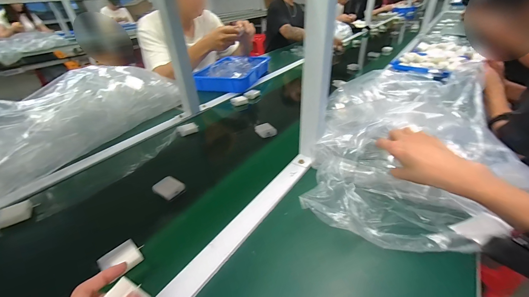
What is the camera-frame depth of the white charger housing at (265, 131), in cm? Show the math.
Edge pixels: (254, 130), (277, 130)
Actual size across the line of sight ≈ 6.4 cm
Size in pixels = 277 - 254 = 23 px
Focal length ≈ 240 px
Depth = focal length * actual size / size in pixels = 240 * 6.4 / 23 = 66.8 cm
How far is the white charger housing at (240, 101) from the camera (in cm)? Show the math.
Edge pixels: (230, 103), (247, 98)
Actual size across the line of sight ≈ 6.3 cm
Size in pixels = sqrt((247 - 230)^2 + (103 - 98)^2) = 18 px
Depth = focal length * actual size / size in pixels = 240 * 6.3 / 18 = 84.0 cm
